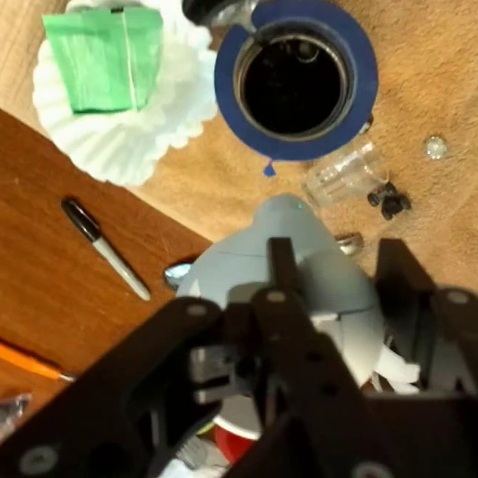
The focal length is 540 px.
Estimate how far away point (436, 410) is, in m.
0.092
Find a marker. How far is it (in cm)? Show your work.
Location: (106, 246)
Edges: (64, 198), (150, 299)
Size in the image = √((150 − 64)² + (299 − 198)²) = 133 px
Physical size ≈ 13.7 cm
Distance = focal length × physical size / size in the image = 540 × 13.7 / 133 = 55.6 cm
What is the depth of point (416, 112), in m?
0.452
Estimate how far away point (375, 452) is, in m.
0.072
